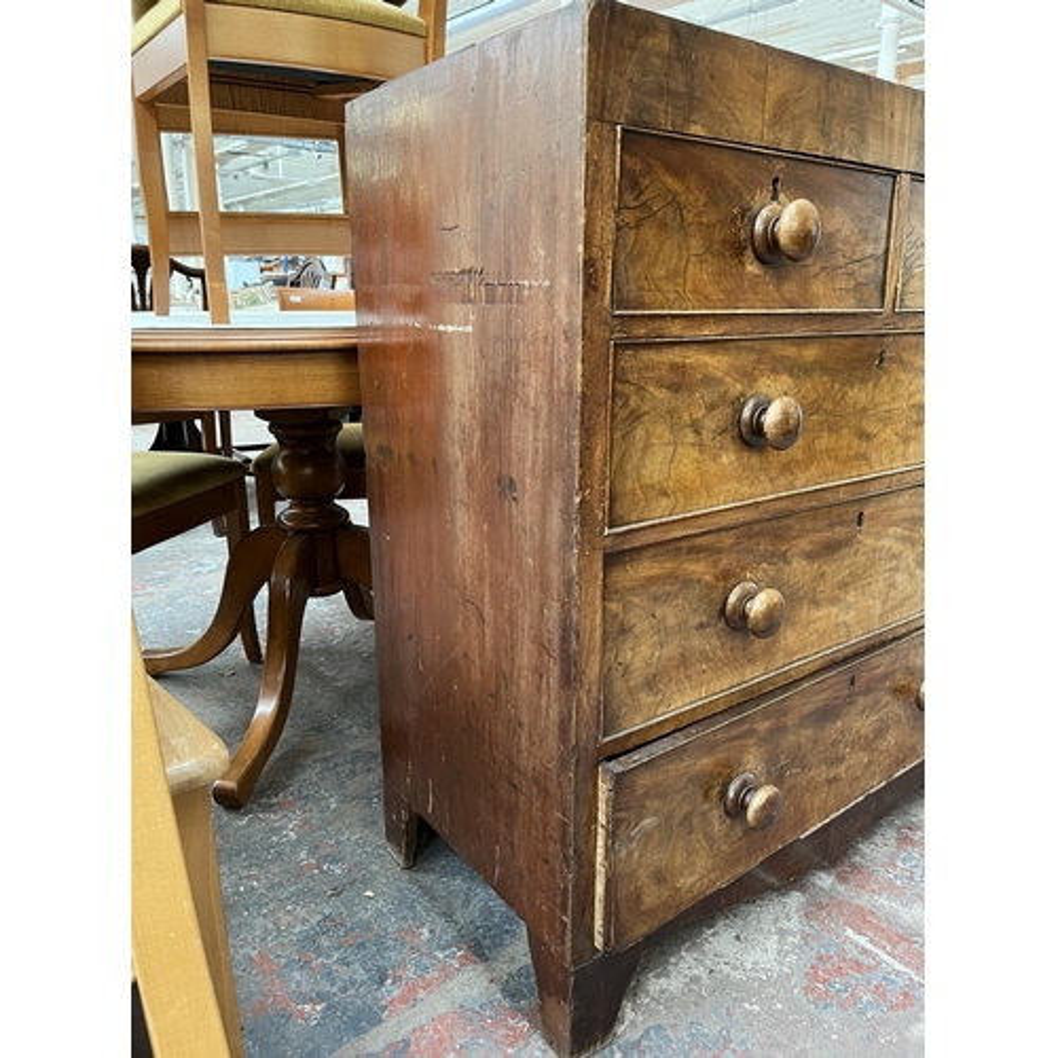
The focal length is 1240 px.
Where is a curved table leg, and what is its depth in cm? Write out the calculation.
Pixel: (276, 669)
Endpoints: (240, 807), (307, 536)
Apparent size = √((307 - 240)² + (807 - 536)²) = 279 px
True size ≈ 50.0 cm
Distance from the camera = focal length · true size / apparent size = 1240 · 50.0 / 279 = 222.2 cm
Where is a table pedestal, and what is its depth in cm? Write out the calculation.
Pixel: (288, 574)
Endpoints: (221, 803), (335, 409)
Apparent size = √((335 - 221)² + (803 - 409)²) = 410 px
True size ≈ 76.6 cm
Distance from the camera = focal length · true size / apparent size = 1240 · 76.6 / 410 = 231.7 cm
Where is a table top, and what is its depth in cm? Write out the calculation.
Pixel: (244, 362)
Endpoints: (132, 365), (356, 358)
Apparent size = √((356 - 132)² + (365 - 358)²) = 224 px
True size ≈ 32.9 cm
Distance from the camera = focal length · true size / apparent size = 1240 · 32.9 / 224 = 182.1 cm
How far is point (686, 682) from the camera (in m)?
1.564
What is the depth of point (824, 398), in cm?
161.2
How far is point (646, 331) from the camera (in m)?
1.425
